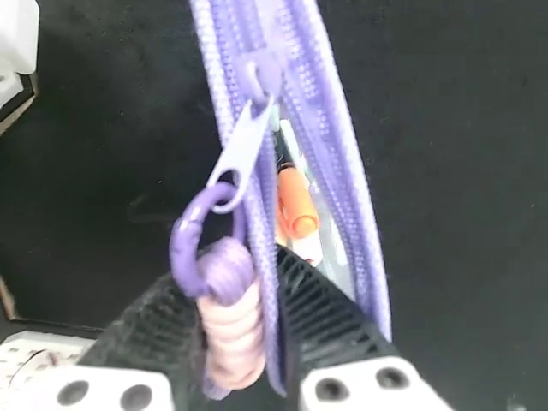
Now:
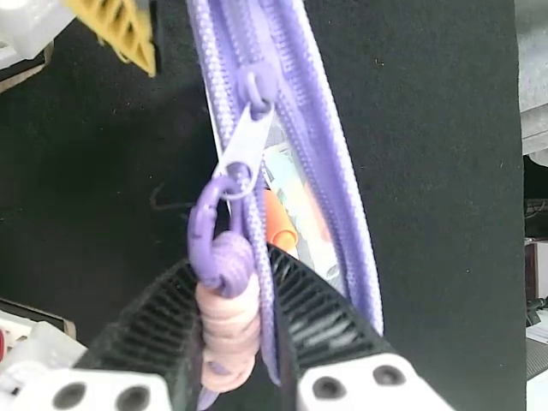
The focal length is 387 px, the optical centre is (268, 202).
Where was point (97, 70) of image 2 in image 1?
[83, 88]
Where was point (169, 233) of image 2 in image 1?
hidden
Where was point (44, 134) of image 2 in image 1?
[49, 163]
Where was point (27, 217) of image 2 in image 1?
[54, 245]
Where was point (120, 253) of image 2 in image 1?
[148, 261]
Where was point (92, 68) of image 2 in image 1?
[79, 88]
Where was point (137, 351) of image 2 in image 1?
on the gripper
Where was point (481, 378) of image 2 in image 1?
out of view
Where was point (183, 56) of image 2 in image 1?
[166, 50]
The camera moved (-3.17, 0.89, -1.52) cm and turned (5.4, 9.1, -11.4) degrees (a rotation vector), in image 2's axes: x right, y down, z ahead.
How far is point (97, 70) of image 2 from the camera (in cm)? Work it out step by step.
Same point in image 1: (83, 88)
Lens distortion: small
Corrected for the turn = (83, 88) rotated by (-5.4, -9.1, 11.4) degrees = (33, 76)
Shift in x = 33 - 97 = -64 px
Pixels from centre = 33 - 268 = -235 px
Depth = (focal length × move right - pixels from centre × move ahead) / shift = (387 × (-3.17) - (-235) × (-1.52)) / (-64) = (-1226.79 - 357.2) / (-64) = -1583.99 / (-64) = 24.7 cm
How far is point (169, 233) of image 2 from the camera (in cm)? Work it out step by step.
Same point in image 1: hidden, so can't triangulate
Depth ≈ 27.1 cm
